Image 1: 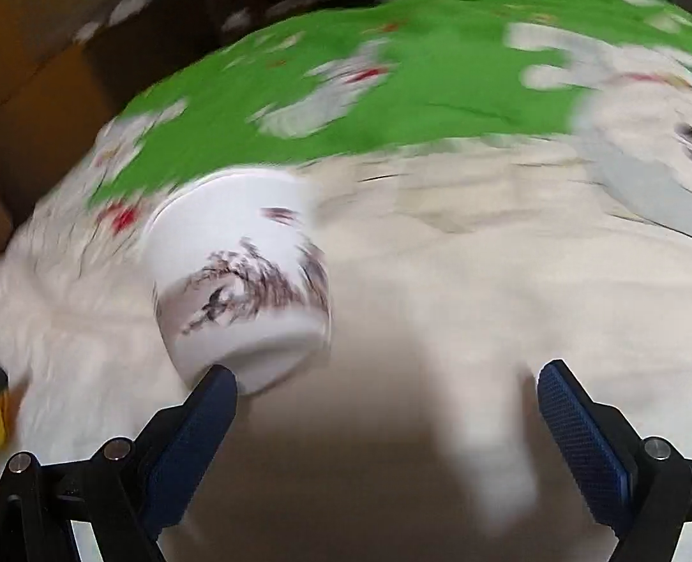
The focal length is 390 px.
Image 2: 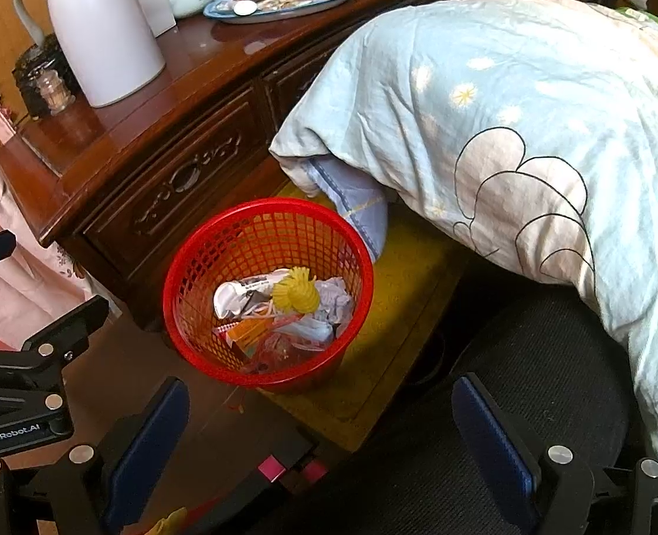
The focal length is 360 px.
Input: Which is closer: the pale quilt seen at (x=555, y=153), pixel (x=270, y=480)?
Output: The pale quilt seen at (x=555, y=153).
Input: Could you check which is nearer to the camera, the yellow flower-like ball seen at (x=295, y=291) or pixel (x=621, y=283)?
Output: Pixel (x=621, y=283).
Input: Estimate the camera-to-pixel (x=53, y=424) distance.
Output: 9.5 centimeters.
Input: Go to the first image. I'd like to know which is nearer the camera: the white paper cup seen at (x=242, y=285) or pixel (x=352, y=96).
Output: The white paper cup seen at (x=242, y=285).
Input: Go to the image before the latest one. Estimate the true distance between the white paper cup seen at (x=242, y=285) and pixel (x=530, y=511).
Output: 11.7 centimeters.
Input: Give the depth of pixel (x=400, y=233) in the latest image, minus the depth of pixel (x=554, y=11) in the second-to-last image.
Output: 21.5 centimeters.
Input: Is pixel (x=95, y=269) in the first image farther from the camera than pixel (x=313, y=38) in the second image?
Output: No.
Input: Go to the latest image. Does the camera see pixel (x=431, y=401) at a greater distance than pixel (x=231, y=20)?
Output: No.
